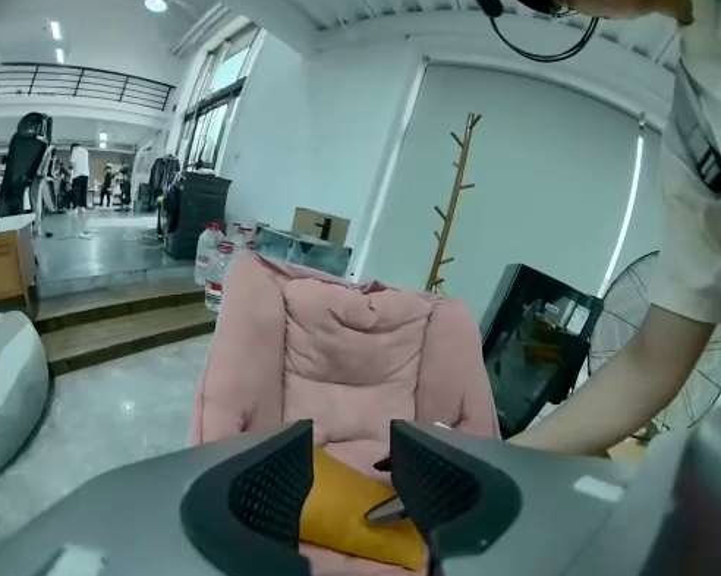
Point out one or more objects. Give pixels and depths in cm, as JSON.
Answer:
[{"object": "pillow", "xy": [339, 515], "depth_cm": 24.7}, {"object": "lounger", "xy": [355, 351], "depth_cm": 45.9}]

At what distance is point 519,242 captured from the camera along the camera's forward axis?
129.3 centimetres

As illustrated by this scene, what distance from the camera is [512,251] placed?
1.320 m

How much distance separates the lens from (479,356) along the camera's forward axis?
52.0 centimetres

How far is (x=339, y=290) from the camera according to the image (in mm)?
476

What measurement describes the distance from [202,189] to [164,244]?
0.791 metres

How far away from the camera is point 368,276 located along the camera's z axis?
183.8 centimetres

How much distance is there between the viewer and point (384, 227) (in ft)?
5.692

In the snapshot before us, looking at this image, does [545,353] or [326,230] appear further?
[326,230]

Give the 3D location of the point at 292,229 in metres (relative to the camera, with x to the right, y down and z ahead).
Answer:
(-0.599, -0.531, 1.900)

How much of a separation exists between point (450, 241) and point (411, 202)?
0.411 meters

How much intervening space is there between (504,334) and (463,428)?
20.05 inches

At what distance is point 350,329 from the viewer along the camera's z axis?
1.508 ft

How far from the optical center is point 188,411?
773 mm

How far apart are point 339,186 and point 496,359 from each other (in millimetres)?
1560

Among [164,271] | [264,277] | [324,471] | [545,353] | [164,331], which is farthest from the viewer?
[164,271]

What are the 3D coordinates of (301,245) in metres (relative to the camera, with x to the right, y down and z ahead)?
(-0.339, -0.250, 1.246)

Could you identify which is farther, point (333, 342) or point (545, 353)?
point (545, 353)
